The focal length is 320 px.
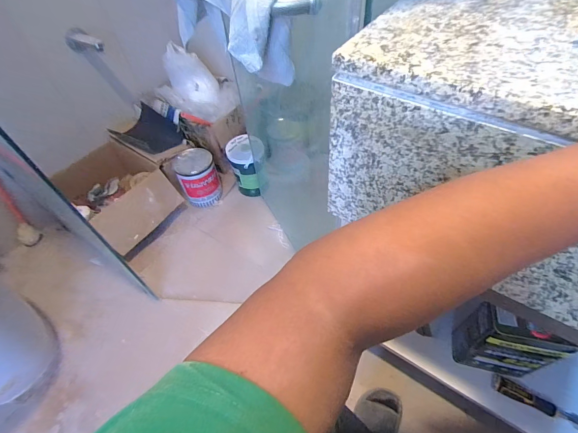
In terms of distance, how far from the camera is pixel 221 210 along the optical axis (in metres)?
1.399

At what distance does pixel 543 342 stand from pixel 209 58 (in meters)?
1.411

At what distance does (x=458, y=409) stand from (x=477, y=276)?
91.6 centimetres

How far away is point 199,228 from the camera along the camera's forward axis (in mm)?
1333

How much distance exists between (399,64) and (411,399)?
0.948 metres

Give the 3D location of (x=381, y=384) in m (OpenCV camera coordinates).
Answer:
(0.279, 0.502, 0.944)

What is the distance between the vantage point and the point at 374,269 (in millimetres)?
192

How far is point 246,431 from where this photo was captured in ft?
0.528

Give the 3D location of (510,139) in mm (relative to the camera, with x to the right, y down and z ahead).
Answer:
(193, -67, 266)

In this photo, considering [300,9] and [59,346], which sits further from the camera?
[59,346]

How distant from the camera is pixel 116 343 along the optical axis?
112.9 cm

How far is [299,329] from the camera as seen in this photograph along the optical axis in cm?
18.8

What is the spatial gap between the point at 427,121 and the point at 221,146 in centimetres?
120.2

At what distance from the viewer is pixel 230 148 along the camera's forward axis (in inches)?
51.66

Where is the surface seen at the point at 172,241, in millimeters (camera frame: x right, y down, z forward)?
(-474, 100, 1324)

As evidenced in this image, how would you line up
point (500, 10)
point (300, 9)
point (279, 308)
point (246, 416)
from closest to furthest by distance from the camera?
point (246, 416) < point (279, 308) < point (500, 10) < point (300, 9)

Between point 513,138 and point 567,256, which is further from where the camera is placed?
point 567,256

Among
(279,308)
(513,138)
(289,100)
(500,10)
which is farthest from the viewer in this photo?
(289,100)

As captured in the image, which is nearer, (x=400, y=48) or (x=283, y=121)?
(x=400, y=48)

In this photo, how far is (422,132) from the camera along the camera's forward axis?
31.1 cm

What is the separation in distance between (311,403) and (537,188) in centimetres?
18.3

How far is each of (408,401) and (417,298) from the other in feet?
2.960

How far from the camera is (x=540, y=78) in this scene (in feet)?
0.843
